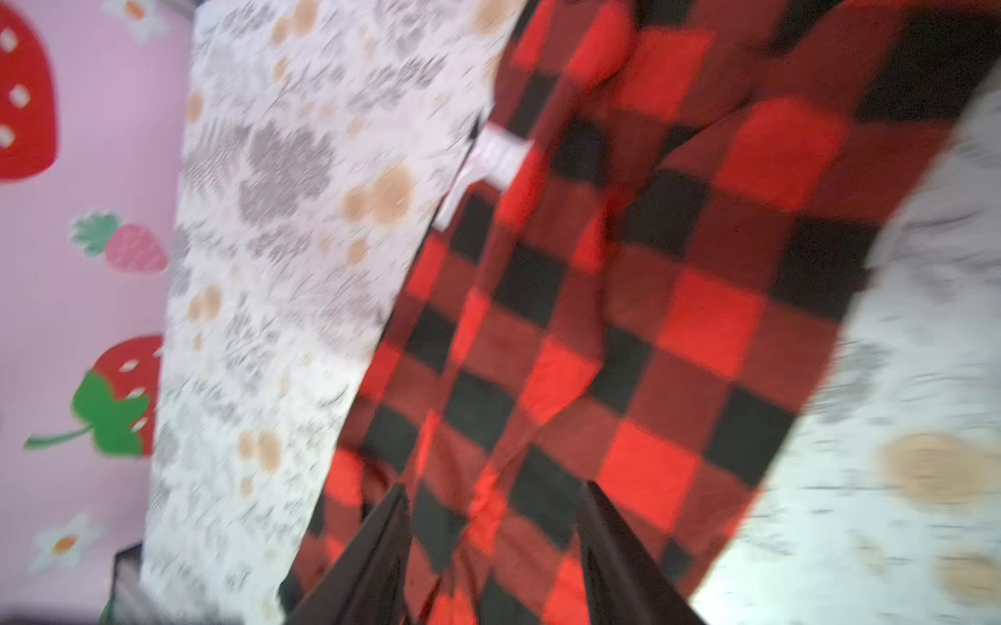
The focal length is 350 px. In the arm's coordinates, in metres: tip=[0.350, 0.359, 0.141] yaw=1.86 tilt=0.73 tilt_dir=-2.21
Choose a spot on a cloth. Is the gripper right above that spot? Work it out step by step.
Cloth: pixel (613, 326)
Going straight down, the gripper lands at: (589, 420)
Error right in the image ~ 0.015 m
Error up in the image ~ 0.048 m
Image right, in the arm's axes = (cos(yaw), sin(yaw)) = (cos(1.86), sin(1.86)) = (-0.285, 0.958)
Image up, in the arm's axes = (-sin(yaw), cos(yaw)) = (-0.958, -0.285)
Move = error right * image right + error up * image up = 0.015 * (-0.285, 0.958) + 0.048 * (-0.958, -0.285) = (-0.050, 0.001) m
New position = tip + move = (0.350, 0.359) + (-0.050, 0.001) = (0.300, 0.360) m
Distance to move = sqrt((-0.050)**2 + 0.001**2) = 0.050 m
Lined up (within 0.02 m)? 0.050 >= 0.02, so no
